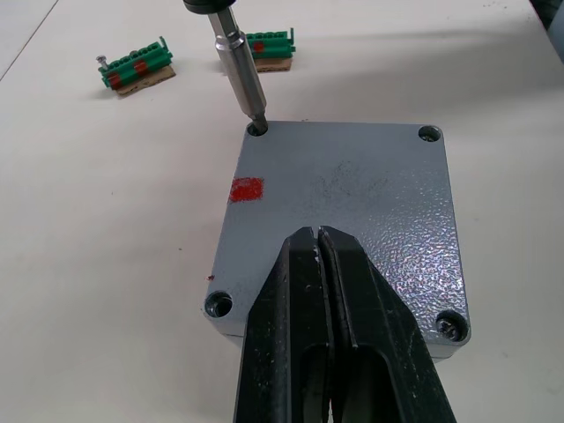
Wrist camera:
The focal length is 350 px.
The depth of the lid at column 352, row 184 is 4 inches.
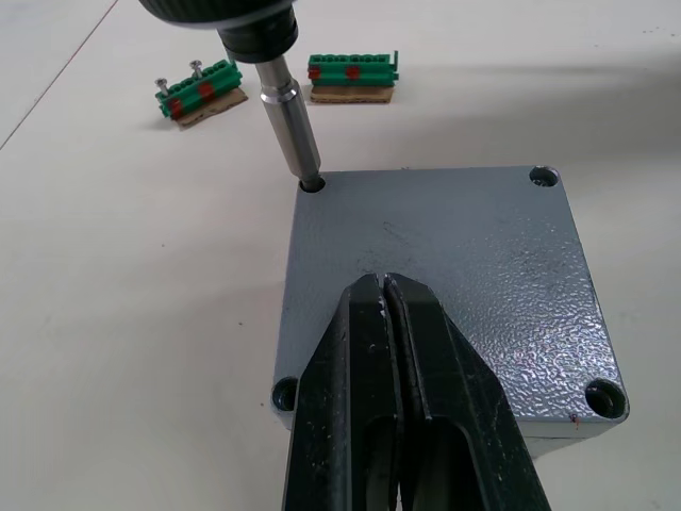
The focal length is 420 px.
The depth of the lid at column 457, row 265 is 4 inches.
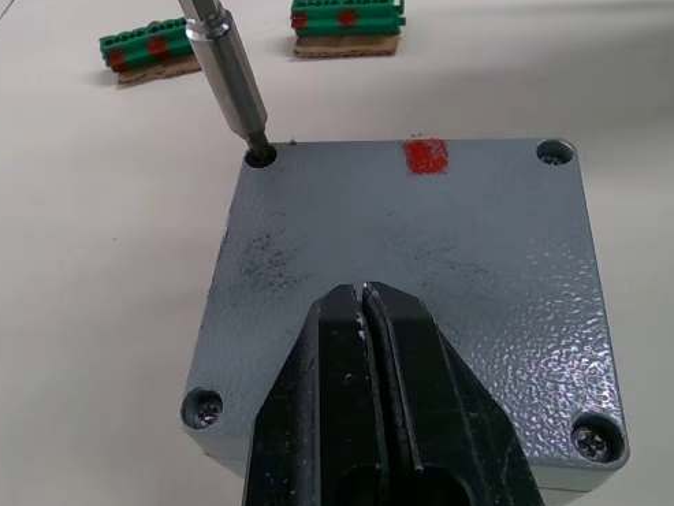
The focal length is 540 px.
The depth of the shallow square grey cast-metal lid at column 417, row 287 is 4 inches.
